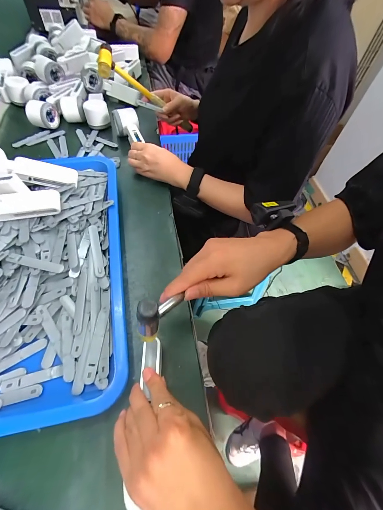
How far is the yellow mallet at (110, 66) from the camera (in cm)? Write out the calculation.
Opposite edges: (100, 45), (190, 131)
Actual size ≈ 29.7 cm
Apparent size = √((190 − 100)² + (131 − 45)²) = 124 px
Focal length ≈ 230 px
Depth = focal length × actual size / apparent size = 230 × 29.7 / 124 = 55.1 cm
